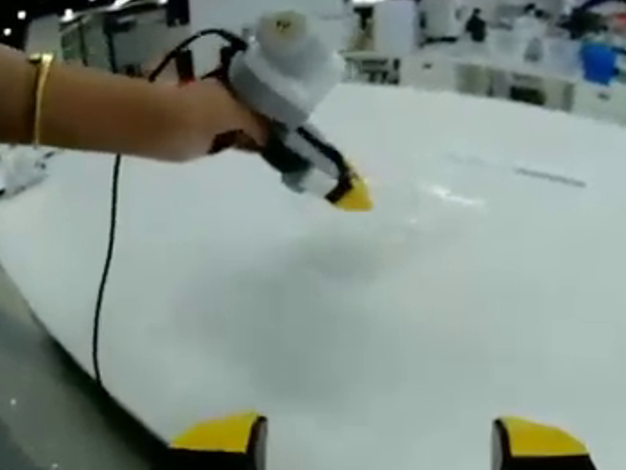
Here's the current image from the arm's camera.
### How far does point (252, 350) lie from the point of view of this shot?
around 0.290 m

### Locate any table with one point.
(608, 370)

